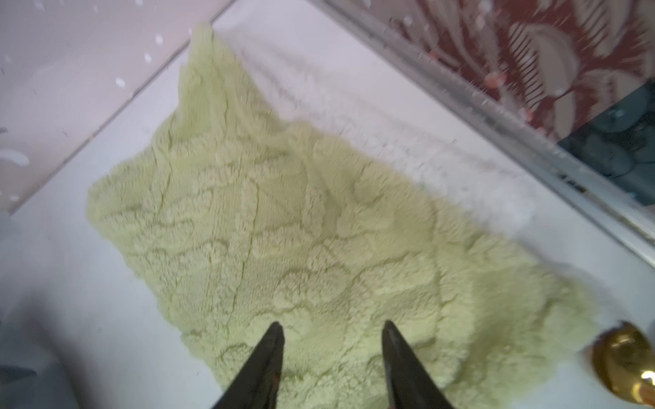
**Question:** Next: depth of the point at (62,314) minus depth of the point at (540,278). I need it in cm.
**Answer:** 12.1

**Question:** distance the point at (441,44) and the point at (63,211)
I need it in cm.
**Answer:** 50.1

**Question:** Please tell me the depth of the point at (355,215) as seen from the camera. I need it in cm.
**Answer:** 18.7

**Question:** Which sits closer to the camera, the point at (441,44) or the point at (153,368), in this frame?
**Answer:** point at (153,368)

